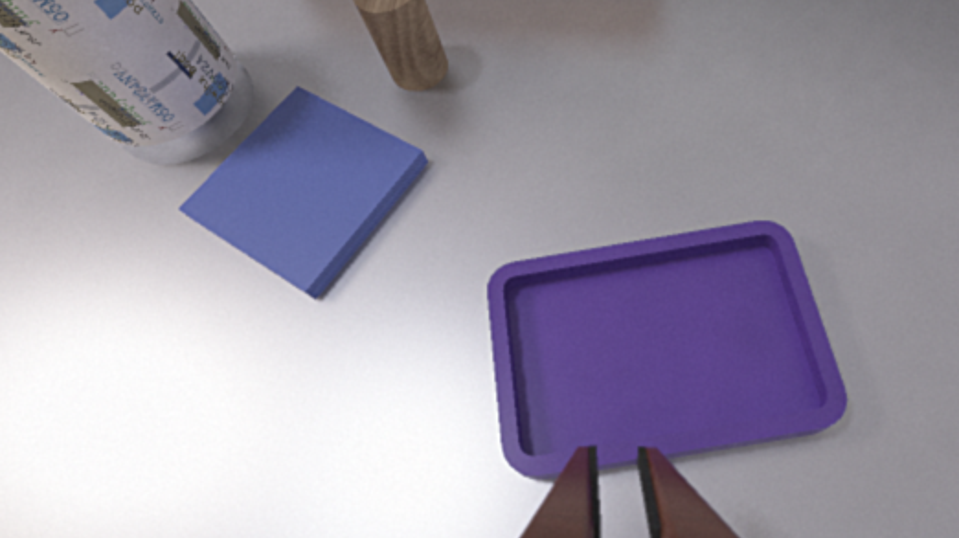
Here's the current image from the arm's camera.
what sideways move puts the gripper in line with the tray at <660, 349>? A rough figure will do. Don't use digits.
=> Right: two centimetres
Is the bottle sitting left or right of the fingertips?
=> Left
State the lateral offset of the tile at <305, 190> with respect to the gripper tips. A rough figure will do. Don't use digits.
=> Left: twelve centimetres
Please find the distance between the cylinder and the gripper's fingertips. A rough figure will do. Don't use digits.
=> Twenty centimetres
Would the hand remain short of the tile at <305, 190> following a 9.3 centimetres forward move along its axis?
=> Yes
